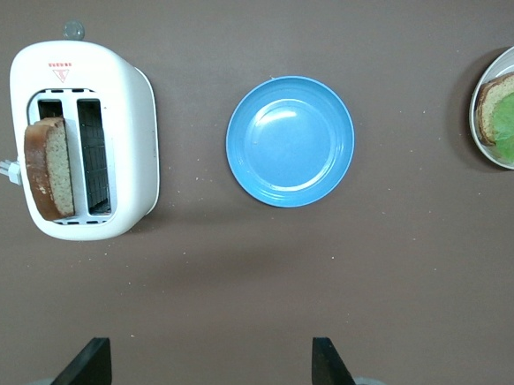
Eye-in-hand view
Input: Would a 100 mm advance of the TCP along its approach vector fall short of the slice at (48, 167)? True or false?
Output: True.
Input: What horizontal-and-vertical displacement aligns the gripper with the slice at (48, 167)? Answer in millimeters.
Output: left: 171 and up: 94
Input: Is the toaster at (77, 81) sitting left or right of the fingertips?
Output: left
